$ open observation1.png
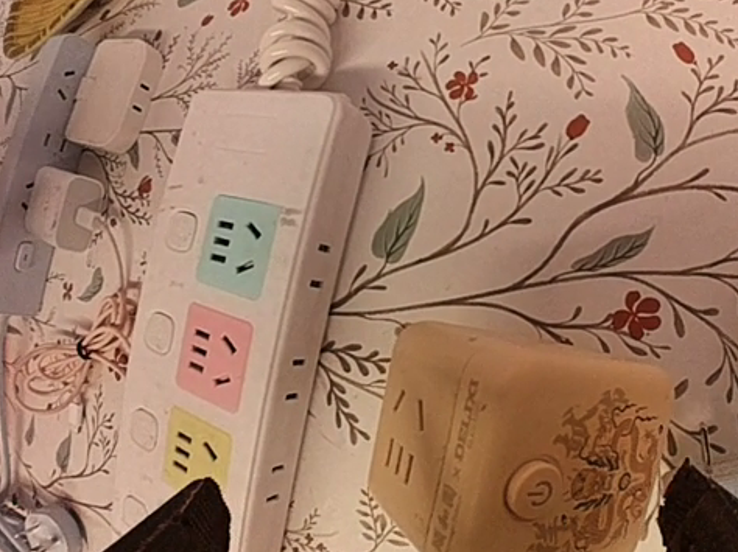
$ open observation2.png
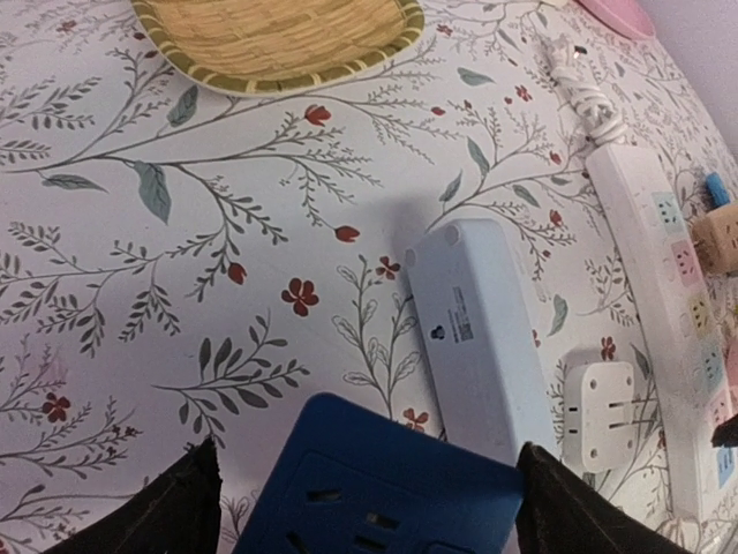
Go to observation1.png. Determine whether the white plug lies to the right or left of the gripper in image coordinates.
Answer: left
